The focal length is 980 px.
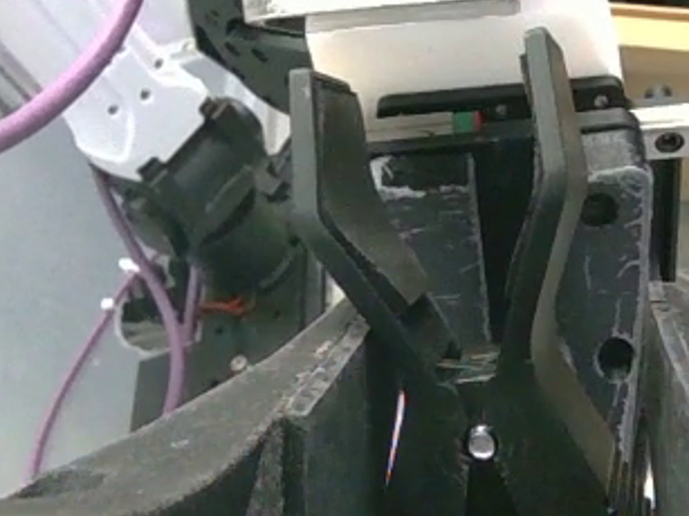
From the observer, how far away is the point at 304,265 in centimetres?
66.8

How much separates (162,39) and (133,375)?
0.24m

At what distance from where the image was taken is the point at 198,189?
0.58 m

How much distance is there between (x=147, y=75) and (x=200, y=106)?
3.8cm

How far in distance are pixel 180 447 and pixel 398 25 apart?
3.09 inches

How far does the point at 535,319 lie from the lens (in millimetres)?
117

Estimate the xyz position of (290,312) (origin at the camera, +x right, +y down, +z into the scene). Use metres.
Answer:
(-0.031, 0.034, 0.649)

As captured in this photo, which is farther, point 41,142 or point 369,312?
point 41,142

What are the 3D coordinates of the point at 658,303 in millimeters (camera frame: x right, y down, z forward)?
(42, 6, 125)

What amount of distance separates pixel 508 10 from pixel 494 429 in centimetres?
6.1

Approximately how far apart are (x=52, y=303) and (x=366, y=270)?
2.212 feet

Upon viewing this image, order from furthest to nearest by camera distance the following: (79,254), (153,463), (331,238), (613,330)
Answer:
(79,254) → (613,330) → (331,238) → (153,463)

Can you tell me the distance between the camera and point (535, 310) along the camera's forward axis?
116mm

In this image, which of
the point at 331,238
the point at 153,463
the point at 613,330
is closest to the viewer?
the point at 153,463

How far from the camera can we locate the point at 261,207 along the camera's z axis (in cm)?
64.9

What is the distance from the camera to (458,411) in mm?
122

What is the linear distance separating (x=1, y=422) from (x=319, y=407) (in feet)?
2.15

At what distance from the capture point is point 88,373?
2.304 feet

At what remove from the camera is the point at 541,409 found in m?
0.12

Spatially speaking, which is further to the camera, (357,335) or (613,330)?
(613,330)

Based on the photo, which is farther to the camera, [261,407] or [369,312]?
[369,312]

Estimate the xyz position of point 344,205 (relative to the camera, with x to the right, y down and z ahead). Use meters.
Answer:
(0.000, -0.006, 0.120)

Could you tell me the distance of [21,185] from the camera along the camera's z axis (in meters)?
0.87
